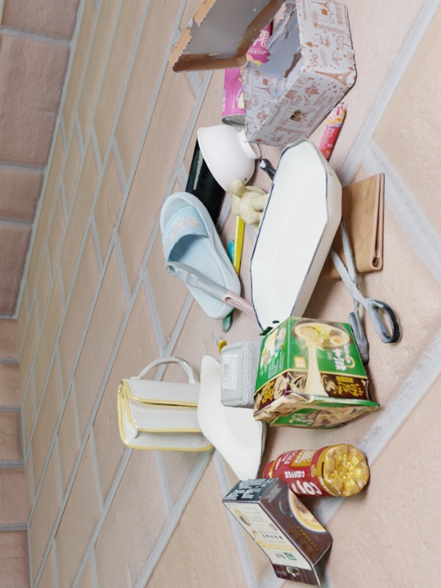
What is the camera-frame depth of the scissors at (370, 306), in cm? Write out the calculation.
Edges: (342, 220), (388, 344)
Actual size across the line of sight ≈ 15.0 cm
Size in pixels = √((388 − 342)² + (344 − 220)²) = 132 px
Focal length ≈ 750 px
Depth = focal length × actual size ÷ size in pixels = 750 × 15.0 ÷ 132 = 85.2 cm
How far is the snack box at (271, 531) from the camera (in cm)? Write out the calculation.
Edges: (236, 483), (321, 582)
Actual size across the line of sight ≈ 16.0 cm
Size in pixels = √((321 − 236)² + (582 − 483)²) = 130 px
Depth = focal length × actual size ÷ size in pixels = 750 × 16.0 ÷ 130 = 92.3 cm
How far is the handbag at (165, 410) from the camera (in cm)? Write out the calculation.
Edges: (121, 380), (212, 448)
Actual size across the line of sight ≈ 18.6 cm
Size in pixels = √((212 − 121)² + (448 − 380)²) = 114 px
Depth = focal length × actual size ÷ size in pixels = 750 × 18.6 ÷ 114 = 122.4 cm
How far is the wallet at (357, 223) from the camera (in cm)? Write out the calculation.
Edges: (361, 179), (359, 273)
Actual size across the line of sight ≈ 11.2 cm
Size in pixels = √((361 − 359)² + (273 − 179)²) = 94 px
Depth = focal length × actual size ÷ size in pixels = 750 × 11.2 ÷ 94 = 89.4 cm
